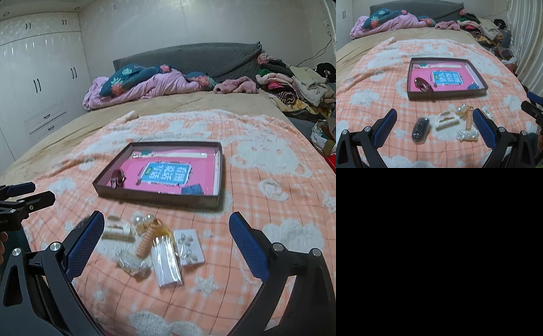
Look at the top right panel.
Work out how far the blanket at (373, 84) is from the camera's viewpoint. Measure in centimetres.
About 31.8 centimeters.
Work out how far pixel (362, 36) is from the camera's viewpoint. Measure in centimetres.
About 94.4 centimeters.
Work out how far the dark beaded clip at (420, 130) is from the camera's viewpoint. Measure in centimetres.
About 21.1 centimeters.
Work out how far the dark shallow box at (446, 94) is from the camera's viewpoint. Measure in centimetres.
About 30.7 centimeters.
